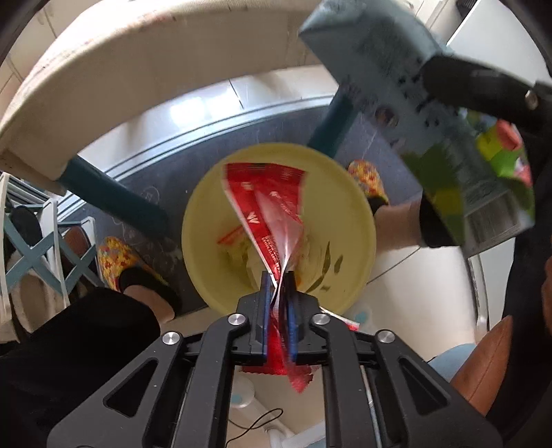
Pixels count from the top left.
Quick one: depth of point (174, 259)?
44.2 cm
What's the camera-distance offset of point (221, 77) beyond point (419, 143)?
9.4 cm
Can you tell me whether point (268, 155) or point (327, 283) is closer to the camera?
point (268, 155)
